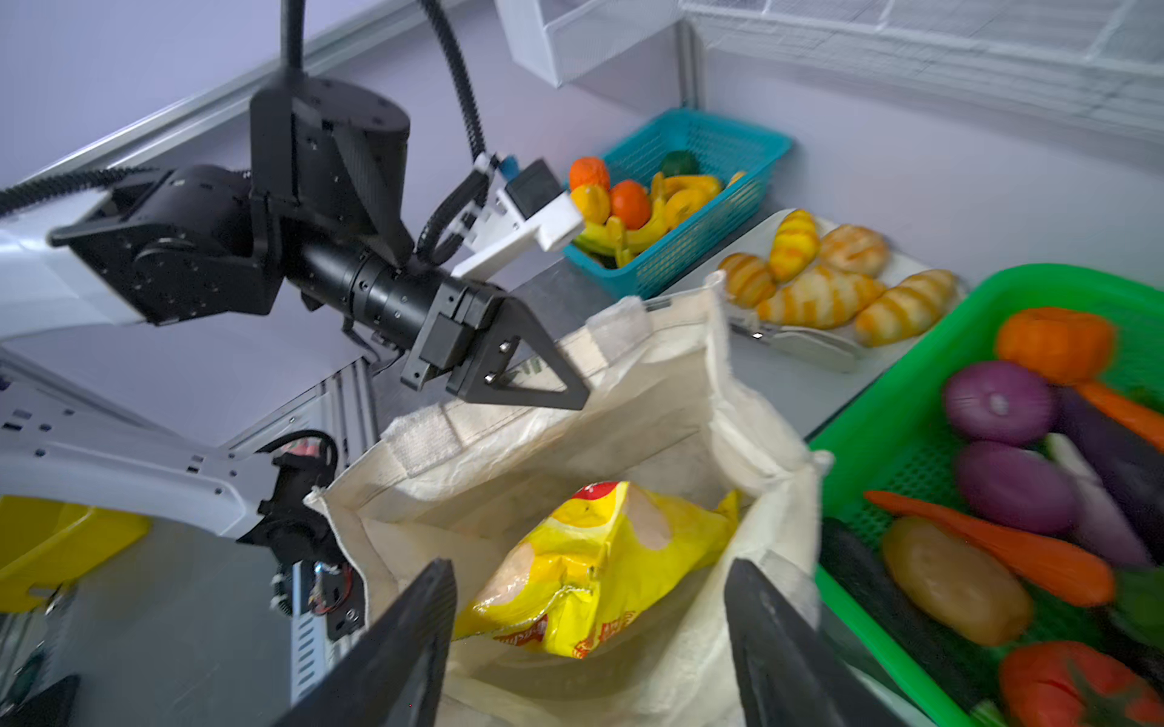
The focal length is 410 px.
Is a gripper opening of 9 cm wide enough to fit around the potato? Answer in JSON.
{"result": true}
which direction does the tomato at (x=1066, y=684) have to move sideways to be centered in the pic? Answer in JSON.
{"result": "left"}
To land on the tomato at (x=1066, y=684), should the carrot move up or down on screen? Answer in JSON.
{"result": "down"}
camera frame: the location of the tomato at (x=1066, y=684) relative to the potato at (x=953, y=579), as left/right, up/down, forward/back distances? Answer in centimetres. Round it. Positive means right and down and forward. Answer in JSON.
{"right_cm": 2, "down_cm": 3, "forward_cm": -5}
